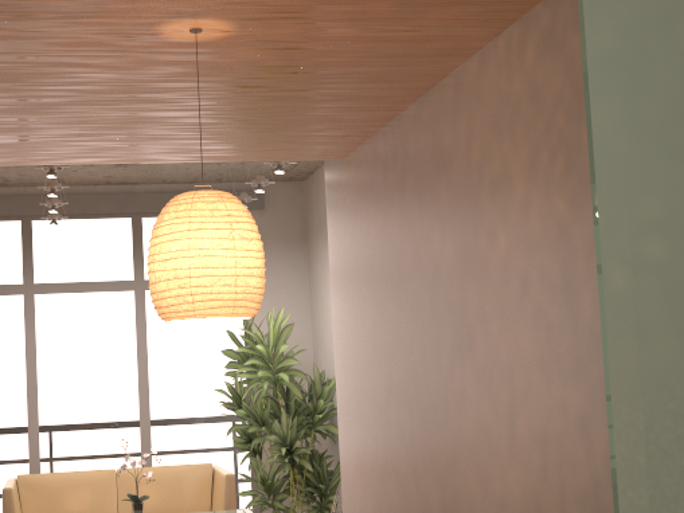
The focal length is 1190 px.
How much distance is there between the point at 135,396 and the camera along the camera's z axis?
35.7 feet

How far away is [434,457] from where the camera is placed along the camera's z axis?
5.44 m

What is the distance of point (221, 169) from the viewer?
34.7ft

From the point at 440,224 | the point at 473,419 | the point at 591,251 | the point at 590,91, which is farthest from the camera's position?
the point at 440,224

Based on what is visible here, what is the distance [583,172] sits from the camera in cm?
386

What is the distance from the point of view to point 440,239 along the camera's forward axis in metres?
5.28

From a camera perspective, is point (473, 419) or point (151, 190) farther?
point (151, 190)

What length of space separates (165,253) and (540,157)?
1.34m

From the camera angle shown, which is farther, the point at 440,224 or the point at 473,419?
the point at 440,224

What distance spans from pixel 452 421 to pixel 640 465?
3.71 m

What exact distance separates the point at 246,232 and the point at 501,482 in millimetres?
1475

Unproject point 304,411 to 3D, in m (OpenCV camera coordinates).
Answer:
(-0.32, 1.32, 10.06)

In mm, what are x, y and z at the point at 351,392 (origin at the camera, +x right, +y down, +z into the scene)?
(51, 798, 6934)

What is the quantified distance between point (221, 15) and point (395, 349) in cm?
244

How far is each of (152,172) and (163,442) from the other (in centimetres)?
251

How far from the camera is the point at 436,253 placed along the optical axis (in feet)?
17.5

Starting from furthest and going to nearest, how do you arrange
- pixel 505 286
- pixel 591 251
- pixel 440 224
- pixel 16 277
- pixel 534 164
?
pixel 16 277, pixel 440 224, pixel 505 286, pixel 534 164, pixel 591 251

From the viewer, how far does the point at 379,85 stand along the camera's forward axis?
17.1 ft

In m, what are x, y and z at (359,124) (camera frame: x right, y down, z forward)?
(0.08, -0.67, 6.01)

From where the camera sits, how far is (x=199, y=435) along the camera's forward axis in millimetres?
10996

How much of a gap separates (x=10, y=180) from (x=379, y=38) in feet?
22.2

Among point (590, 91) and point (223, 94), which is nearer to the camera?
point (590, 91)

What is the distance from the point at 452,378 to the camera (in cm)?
517
